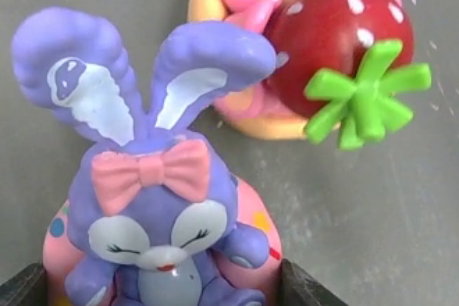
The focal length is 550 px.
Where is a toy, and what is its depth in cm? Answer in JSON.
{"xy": [370, 29], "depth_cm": 10.5}
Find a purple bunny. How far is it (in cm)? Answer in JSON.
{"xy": [155, 199], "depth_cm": 10.3}
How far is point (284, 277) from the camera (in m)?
0.13
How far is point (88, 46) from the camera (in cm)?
7.6
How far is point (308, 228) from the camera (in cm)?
16.1
